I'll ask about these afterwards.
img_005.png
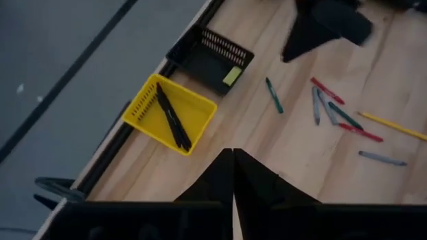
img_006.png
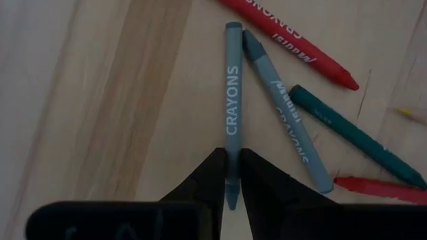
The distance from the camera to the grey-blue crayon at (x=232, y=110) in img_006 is 4.0 inches.
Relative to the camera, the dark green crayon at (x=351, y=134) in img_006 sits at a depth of 4.2 inches.
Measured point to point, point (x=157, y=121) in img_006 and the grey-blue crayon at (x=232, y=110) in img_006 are 1.4 inches apart.
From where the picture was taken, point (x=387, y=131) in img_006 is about 4.4 inches away.
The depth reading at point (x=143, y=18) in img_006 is 3.9 inches.
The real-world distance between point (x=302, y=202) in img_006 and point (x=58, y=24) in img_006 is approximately 4.7 inches.
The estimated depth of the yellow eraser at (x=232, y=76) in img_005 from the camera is 19.2 inches.
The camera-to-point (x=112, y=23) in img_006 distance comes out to 3.9 inches.
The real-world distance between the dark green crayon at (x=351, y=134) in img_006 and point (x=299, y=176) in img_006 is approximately 1.3 inches.
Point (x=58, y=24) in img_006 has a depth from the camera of 3.8 inches.
